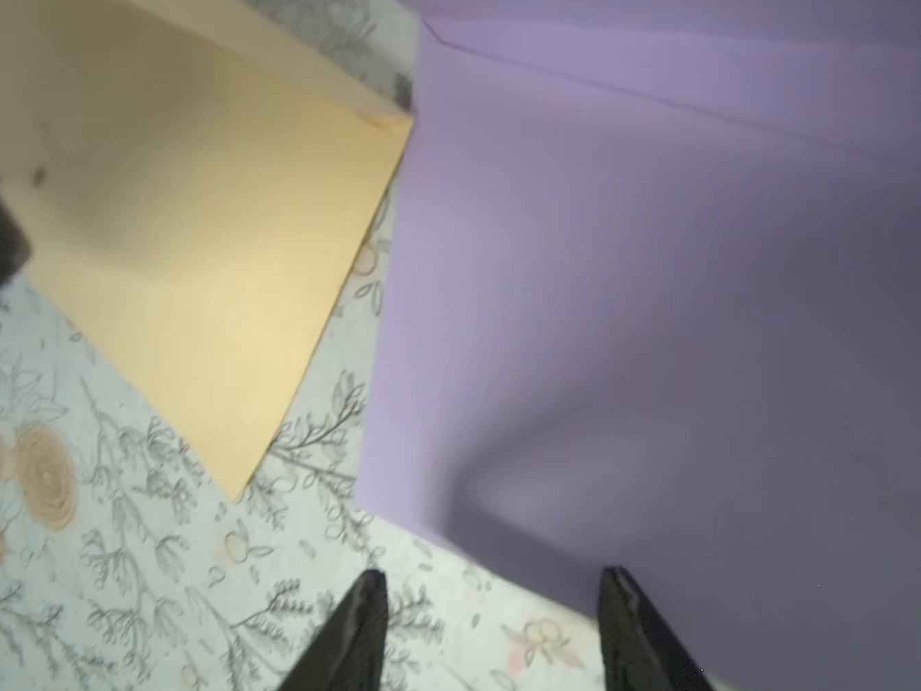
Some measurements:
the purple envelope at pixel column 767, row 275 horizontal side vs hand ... right
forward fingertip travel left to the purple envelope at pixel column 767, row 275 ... 0.6 inches
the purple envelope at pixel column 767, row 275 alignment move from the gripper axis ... right 1.9 inches / up 2.4 inches
